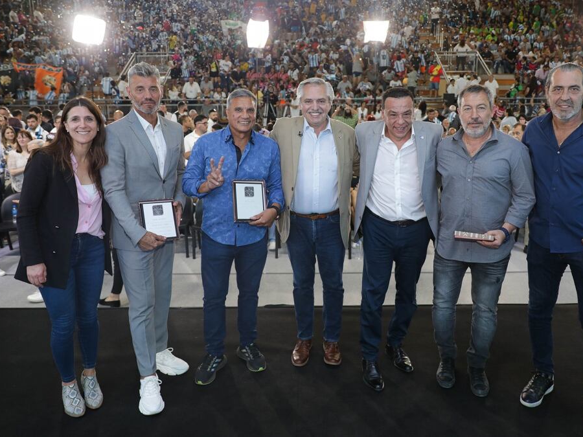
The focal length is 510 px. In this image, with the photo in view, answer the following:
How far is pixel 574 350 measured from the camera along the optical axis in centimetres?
342

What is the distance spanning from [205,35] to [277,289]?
18.2 metres

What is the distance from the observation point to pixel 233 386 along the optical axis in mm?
3123

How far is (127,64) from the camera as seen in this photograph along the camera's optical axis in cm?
1788

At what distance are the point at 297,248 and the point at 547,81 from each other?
1726 mm

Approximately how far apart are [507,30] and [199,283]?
18839 millimetres

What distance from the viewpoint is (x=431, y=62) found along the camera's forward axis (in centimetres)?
1682

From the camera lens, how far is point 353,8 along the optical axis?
875 inches

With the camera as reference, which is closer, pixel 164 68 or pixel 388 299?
pixel 388 299

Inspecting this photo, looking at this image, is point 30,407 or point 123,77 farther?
point 123,77

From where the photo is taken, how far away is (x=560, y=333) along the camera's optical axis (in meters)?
3.68

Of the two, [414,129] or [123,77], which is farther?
[123,77]

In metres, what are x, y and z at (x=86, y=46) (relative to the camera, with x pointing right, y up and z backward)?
(-7.34, 6.18, -18.69)

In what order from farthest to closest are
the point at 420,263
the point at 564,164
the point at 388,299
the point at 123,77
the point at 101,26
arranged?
the point at 123,77 > the point at 101,26 > the point at 388,299 > the point at 420,263 > the point at 564,164

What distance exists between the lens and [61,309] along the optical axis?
2725mm

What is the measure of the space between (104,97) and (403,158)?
48.9 feet

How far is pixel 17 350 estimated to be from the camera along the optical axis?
11.9 ft

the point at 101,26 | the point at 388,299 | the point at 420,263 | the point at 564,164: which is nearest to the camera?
the point at 564,164

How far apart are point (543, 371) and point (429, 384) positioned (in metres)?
0.66

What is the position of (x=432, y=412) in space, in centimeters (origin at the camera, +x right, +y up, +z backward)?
(78, -108, -279)

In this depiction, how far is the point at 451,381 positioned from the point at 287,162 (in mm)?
1662

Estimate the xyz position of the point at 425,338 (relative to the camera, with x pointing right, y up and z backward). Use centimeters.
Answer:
(97, -87, -366)

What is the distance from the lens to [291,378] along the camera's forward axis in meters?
3.20
